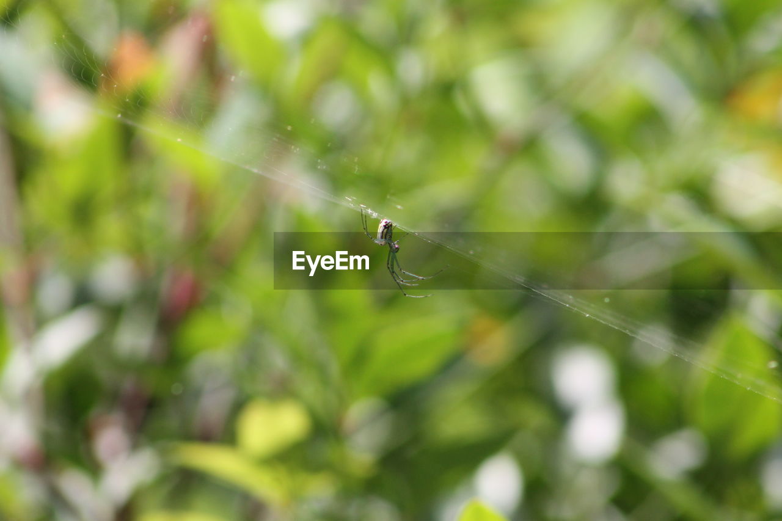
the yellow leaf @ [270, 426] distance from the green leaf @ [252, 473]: 18 mm
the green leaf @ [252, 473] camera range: 489 mm
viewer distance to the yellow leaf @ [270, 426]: 492 mm
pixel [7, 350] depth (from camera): 553 mm
